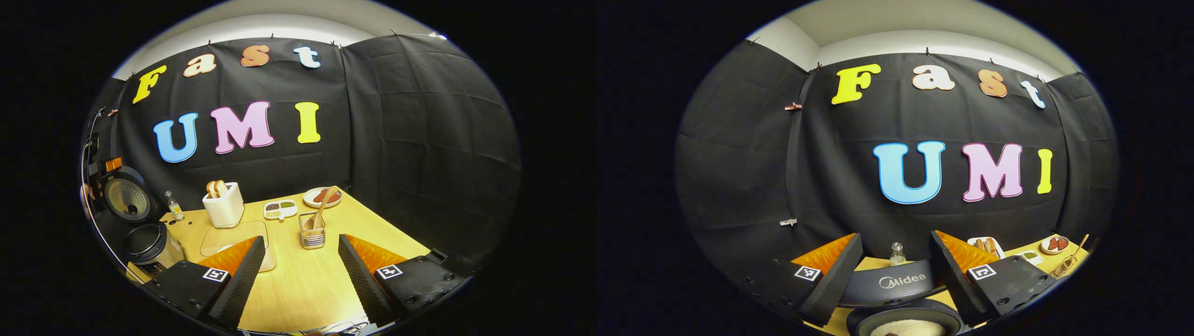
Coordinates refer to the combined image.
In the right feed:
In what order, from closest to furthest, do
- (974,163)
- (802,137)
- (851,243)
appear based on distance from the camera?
(851,243)
(974,163)
(802,137)

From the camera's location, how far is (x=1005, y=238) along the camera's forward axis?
0.56 metres

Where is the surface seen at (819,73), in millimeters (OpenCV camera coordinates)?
(-559, -821, 771)

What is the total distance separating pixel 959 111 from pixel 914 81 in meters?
0.32

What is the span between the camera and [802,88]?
29.44 inches

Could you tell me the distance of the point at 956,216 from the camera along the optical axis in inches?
24.38

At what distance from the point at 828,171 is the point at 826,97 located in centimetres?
53.2

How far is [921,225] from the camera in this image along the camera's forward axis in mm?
634

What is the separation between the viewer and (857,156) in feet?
2.31

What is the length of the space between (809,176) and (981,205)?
0.90 m

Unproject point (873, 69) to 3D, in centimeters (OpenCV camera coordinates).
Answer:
(-13.3, -72.4, 72.4)

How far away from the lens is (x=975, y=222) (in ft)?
1.98

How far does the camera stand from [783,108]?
62.4 centimetres

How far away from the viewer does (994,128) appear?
63.7 cm

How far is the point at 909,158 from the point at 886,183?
16.1 centimetres

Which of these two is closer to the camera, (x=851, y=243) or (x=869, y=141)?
(x=851, y=243)
